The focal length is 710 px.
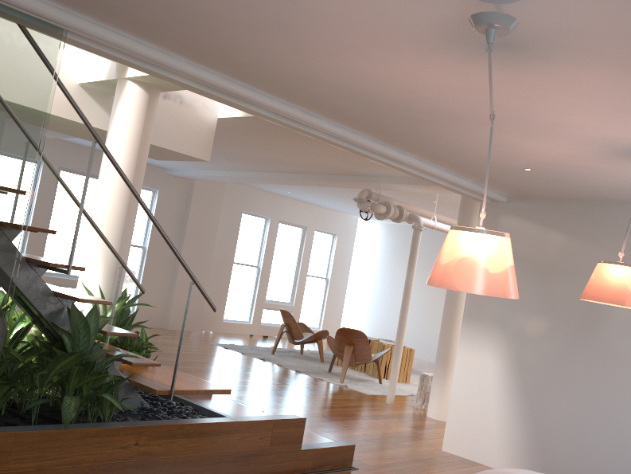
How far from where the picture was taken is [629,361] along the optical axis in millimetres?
5385

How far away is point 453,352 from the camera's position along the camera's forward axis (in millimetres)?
7911

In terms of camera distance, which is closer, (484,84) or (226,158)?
(484,84)

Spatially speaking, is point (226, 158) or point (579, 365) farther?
point (226, 158)

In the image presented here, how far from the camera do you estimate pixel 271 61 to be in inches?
137

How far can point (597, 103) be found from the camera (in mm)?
3225

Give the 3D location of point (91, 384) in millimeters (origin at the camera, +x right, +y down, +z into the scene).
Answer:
(-1203, 789, 3824)

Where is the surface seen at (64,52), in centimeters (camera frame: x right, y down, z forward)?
(-204, -149, 574)

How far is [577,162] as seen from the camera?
448 centimetres

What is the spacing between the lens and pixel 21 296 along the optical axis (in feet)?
12.7

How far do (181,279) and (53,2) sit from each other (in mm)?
9527

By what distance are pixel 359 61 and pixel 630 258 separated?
3360mm

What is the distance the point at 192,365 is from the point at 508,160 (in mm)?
5361

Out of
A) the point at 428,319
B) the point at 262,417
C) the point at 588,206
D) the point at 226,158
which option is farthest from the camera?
the point at 428,319

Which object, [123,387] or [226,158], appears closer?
[123,387]

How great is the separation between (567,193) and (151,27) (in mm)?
3726

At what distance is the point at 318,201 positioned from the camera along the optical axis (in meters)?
13.8

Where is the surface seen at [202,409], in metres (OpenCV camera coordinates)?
(-0.75, 1.13, 4.70)

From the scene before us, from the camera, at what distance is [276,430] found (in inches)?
184

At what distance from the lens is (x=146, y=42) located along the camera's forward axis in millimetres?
3521

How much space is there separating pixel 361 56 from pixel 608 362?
11.9 ft

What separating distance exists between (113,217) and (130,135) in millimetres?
631

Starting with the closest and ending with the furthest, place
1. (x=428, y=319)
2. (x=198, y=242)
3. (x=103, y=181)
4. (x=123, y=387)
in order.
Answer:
(x=123, y=387), (x=103, y=181), (x=198, y=242), (x=428, y=319)
